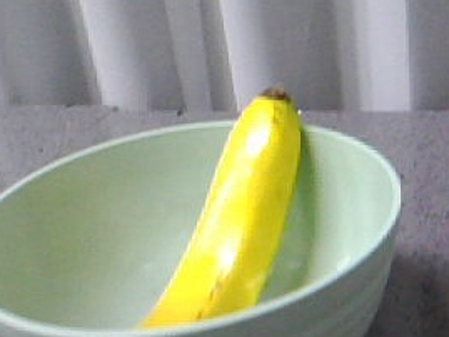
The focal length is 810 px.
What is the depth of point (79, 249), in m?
0.432
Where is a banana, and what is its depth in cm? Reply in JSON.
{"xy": [222, 271], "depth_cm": 39.6}
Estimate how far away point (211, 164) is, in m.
0.458
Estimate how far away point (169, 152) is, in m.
0.455
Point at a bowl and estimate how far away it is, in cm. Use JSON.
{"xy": [70, 254], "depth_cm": 42.7}
